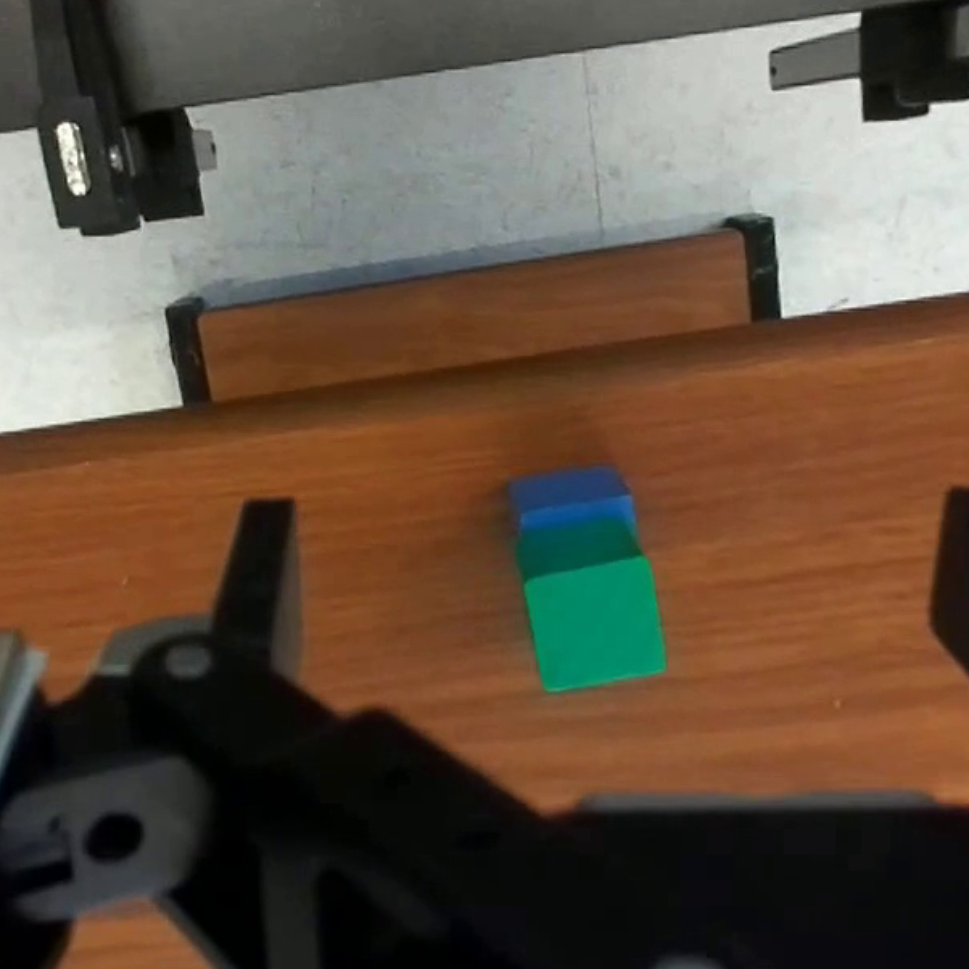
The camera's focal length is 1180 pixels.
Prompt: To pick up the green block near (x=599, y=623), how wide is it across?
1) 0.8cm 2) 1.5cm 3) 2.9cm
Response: 3

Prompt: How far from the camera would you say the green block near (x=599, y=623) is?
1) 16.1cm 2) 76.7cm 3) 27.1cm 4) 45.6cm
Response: 3

